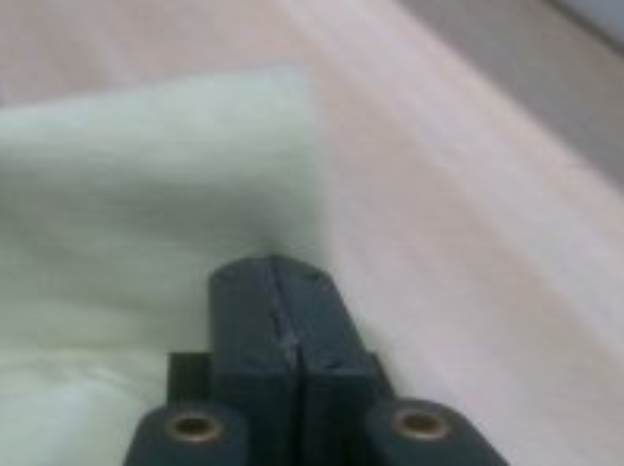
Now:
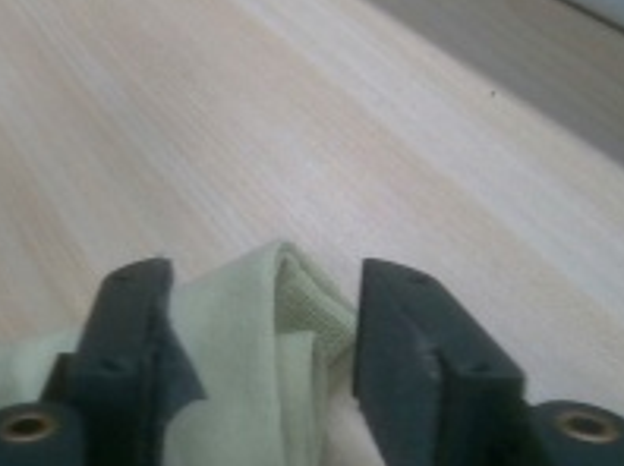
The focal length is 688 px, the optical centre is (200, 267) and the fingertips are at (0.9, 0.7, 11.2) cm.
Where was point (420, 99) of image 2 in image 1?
[491, 155]
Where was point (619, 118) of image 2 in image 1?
out of view
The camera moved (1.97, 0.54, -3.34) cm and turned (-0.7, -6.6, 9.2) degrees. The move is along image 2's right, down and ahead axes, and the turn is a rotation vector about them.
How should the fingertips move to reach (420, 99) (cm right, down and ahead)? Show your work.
In image 1: (491, 155)
Lens distortion: small
With the camera's turn undone = (491, 155) rotated by (0.7, 6.6, -9.2) degrees = (566, 85)
Disparity in x = 566 - 420 = 146 px
Pixels from centre = 566 - 200 = 366 px
Depth = (focal length * move right - pixels from centre * move ahead) / disparity = (688 * 1.97 - 366 * (-3.34)) / 146 = (1355.36 - (-1222.44)) / 146 = 2577.8 / 146 = 17.7 cm
Right of the camera = (x - centre x) * depth / focal length = (420 - 200) * 17.7 / 688 = 5.7 cm
Down from the camera = (y - centre y) * depth / focal length = (99 - 267) * 17.7 / 688 = -4.3 cm
From the fingertips = (right, down, depth) - fingertips = (5.7, -4.3, 17.7) - (0.9, 0.7, 11.2) = (4.8, -5.0, 6.5) cm
Would closing now pinch that exact spot? no
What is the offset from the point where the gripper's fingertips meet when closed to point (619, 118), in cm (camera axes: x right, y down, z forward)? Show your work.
In image 1: out of view, so can't triangulate
Depth ~ 16.0 cm
Right of the camera = (x - centre x) * depth / focal length = (619 - 200) * 16.0 / 688 = 9.7 cm
Down from the camera = (y - centre y) * depth / focal length = (118 - 267) * 16.0 / 688 = -3.5 cm
From the fingertips = (right, down, depth) - fingertips = (9.7, -3.5, 16.0) - (0.9, 0.7, 11.2) = (8.8, -4.2, 4.8) cm
Would closing now pinch that exact spot? no
